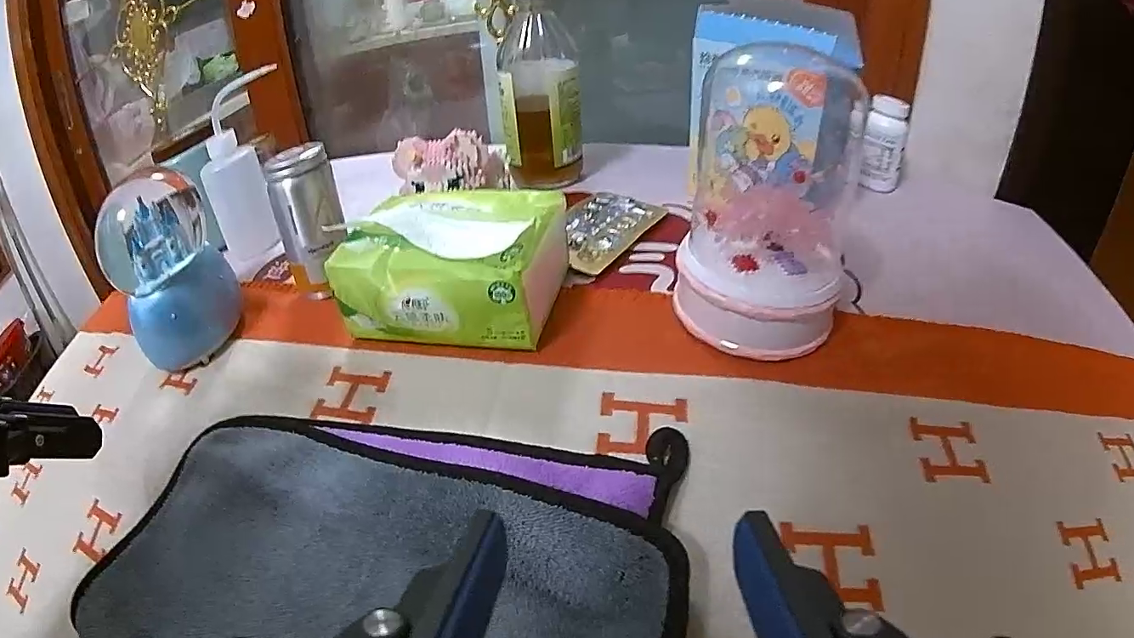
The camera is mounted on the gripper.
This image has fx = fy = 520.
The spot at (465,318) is 1.2 inches above the table.
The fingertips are 3.5 inches off the table.
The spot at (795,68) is 6.4 inches above the table.
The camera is 8.1 inches above the table.
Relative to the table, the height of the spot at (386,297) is 1.7 inches.
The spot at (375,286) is 1.9 inches above the table.
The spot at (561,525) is 0.7 inches above the table.
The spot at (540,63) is 4.8 inches above the table.
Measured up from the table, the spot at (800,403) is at 0.0 inches.
